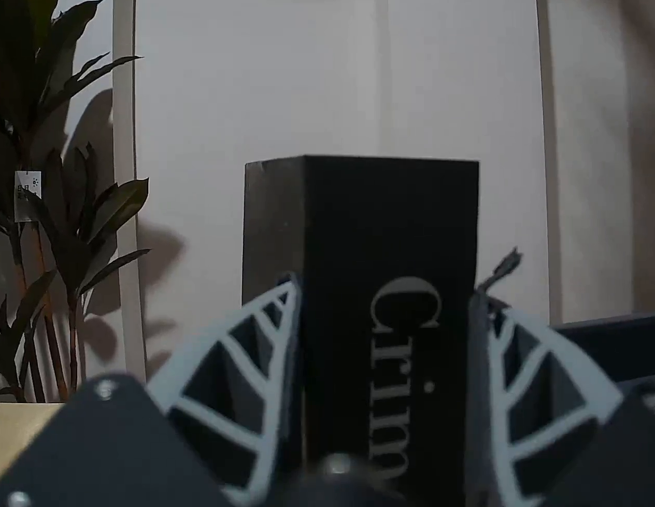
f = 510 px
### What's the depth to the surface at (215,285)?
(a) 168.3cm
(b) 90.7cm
a

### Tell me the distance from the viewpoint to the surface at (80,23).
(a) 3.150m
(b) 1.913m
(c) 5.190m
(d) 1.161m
d

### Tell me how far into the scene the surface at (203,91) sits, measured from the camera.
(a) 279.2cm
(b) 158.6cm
b

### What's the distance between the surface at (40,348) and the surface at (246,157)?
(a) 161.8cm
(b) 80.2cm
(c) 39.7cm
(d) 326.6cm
b

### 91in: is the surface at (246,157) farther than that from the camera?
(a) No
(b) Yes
a

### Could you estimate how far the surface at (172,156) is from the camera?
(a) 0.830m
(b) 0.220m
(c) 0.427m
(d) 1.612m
d

